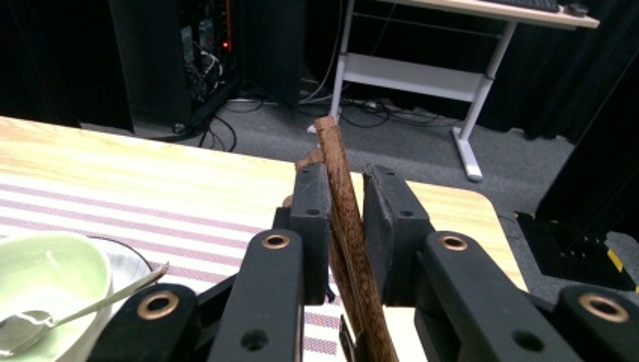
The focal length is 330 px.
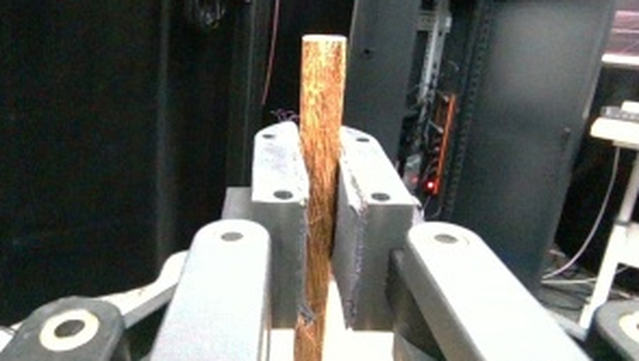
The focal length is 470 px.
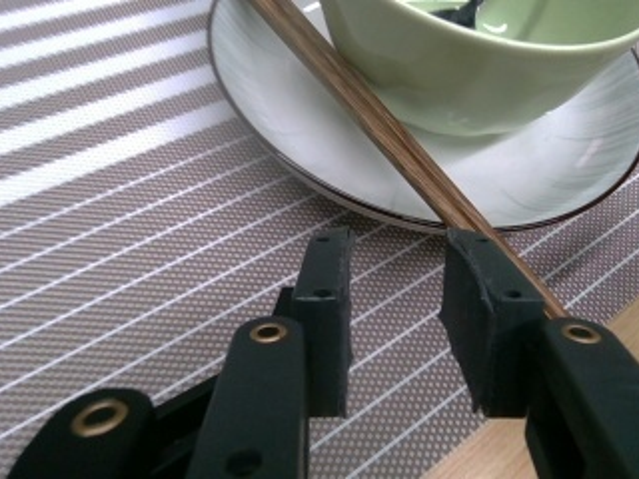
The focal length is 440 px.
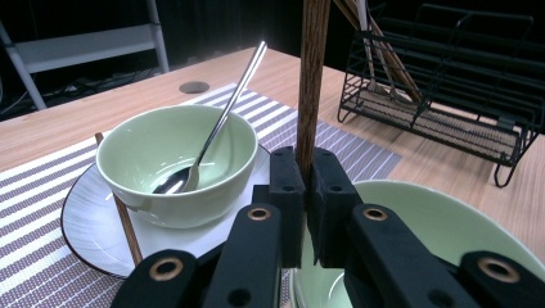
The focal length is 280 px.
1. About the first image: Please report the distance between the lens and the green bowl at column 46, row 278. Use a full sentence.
The green bowl at column 46, row 278 appears at a camera distance of 0.26 m.
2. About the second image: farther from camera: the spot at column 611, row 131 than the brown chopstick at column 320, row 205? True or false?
True
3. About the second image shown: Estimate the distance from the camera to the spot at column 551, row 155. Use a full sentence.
The depth of the spot at column 551, row 155 is 1.53 m.
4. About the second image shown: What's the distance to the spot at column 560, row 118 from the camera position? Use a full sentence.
The distance from the camera to the spot at column 560, row 118 is 1.50 m.
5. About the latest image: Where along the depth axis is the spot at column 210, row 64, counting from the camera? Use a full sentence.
The range from the camera to the spot at column 210, row 64 is 0.55 m.
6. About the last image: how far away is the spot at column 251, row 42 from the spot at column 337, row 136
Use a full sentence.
The distance of the spot at column 337, row 136 from the spot at column 251, row 42 is about 1.26 m.
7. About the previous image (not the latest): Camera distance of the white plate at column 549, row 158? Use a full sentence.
The white plate at column 549, row 158 appears at a camera distance of 0.18 m.
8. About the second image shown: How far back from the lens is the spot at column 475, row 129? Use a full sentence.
The depth of the spot at column 475, row 129 is 1.92 m.
